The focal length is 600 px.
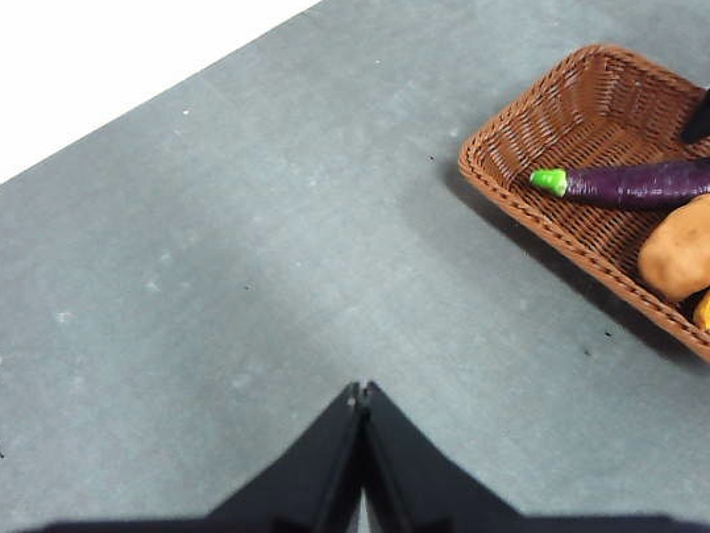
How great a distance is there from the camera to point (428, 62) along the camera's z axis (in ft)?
2.287

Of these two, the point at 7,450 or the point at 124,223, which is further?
the point at 124,223

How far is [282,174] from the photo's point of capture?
24.69 inches

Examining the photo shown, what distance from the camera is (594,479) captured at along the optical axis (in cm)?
42.4

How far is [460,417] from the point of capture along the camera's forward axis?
46.1cm

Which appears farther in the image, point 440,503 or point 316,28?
point 316,28

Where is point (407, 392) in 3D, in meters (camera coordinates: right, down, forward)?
(0.042, 0.102, 0.478)

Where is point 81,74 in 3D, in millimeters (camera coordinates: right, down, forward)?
(-287, -202, 640)

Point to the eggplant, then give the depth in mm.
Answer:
(655, 182), 523 mm

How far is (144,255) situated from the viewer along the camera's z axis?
588mm

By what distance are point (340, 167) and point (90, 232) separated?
0.262 m

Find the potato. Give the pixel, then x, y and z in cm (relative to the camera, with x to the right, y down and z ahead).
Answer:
(698, 245), at (26.8, -1.6, 46.7)

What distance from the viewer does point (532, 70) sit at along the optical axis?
671mm

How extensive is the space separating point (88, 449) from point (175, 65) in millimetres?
442

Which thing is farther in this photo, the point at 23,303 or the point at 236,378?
the point at 23,303

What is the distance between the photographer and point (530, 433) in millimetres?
447

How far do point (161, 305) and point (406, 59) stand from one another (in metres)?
0.396

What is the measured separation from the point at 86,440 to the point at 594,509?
1.293ft

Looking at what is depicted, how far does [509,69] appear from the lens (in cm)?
67.6
